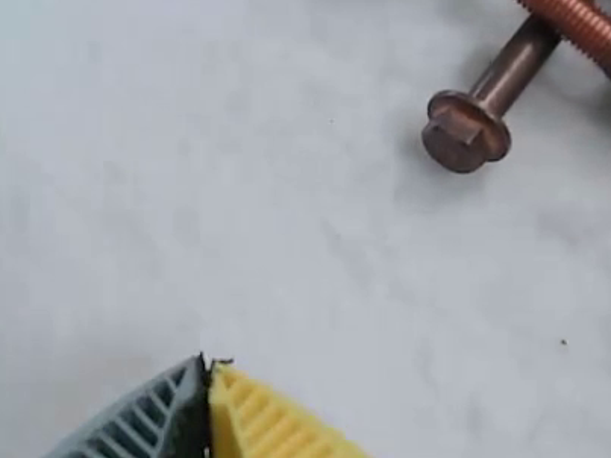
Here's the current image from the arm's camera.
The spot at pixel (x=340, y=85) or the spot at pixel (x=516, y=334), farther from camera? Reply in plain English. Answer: The spot at pixel (x=340, y=85), by depth.
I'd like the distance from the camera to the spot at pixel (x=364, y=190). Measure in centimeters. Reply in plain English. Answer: Around 16.7 centimeters.
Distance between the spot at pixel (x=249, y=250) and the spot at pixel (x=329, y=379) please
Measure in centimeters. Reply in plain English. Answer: Estimated: 3.6 centimeters.
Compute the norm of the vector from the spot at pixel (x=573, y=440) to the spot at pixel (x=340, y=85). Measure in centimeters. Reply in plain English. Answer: The distance is about 9.7 centimeters.
